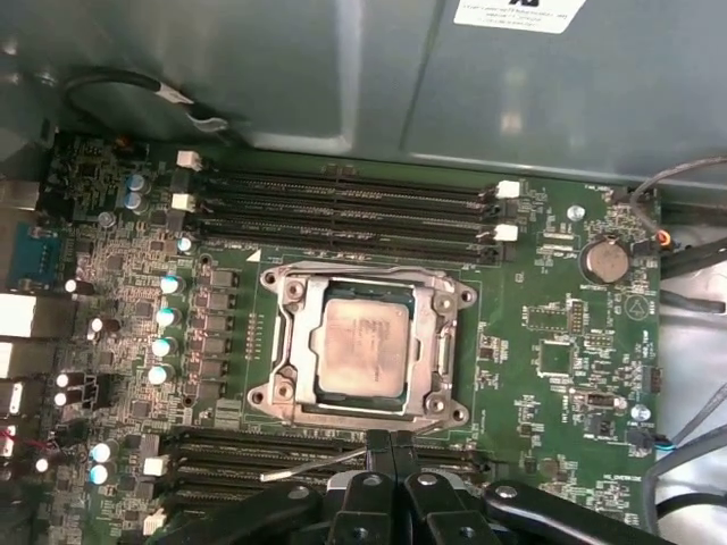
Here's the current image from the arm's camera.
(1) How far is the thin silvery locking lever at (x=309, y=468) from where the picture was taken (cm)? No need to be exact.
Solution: 20 cm
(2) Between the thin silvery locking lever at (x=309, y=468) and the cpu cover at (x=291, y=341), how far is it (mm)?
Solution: 57 mm
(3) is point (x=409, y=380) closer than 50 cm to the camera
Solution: yes
